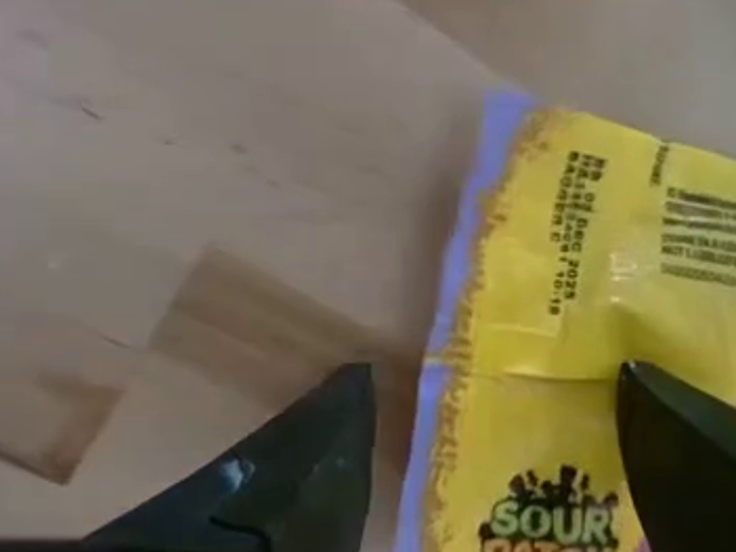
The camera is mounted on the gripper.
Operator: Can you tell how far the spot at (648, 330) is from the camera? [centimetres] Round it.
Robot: Around 10cm.
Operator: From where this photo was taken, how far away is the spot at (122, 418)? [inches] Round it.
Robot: Close to 4in.
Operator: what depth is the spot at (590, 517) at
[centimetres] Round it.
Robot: Its depth is about 11cm.
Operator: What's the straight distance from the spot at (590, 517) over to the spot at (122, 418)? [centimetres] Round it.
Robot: The distance is about 7cm.
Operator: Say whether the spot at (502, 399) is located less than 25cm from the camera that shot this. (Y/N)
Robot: Y
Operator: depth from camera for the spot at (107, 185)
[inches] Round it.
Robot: The depth is 4in.
